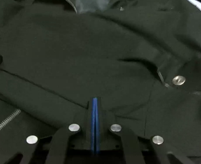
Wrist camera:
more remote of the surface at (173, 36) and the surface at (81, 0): The surface at (81, 0).
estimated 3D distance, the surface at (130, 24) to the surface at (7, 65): 18.4 cm.
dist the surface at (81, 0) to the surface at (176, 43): 19.3 cm.
